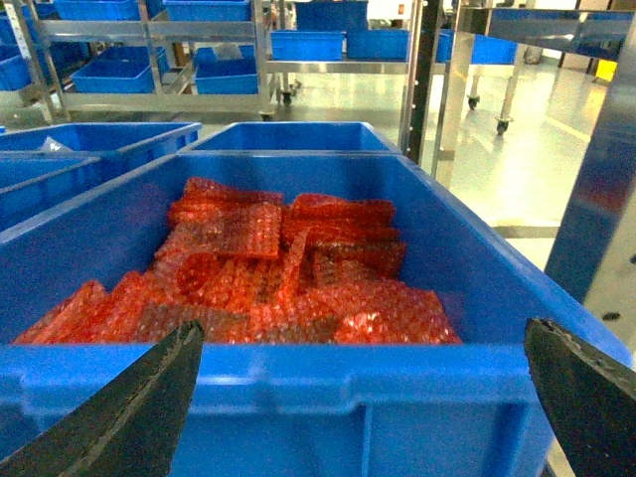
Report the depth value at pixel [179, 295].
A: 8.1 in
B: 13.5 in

B

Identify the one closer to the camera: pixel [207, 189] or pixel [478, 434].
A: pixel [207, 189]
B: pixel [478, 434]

B

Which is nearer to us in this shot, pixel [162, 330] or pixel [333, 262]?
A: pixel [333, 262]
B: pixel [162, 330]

B

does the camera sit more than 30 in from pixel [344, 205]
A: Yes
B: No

B

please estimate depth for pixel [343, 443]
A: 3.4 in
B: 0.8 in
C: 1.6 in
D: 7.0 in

D

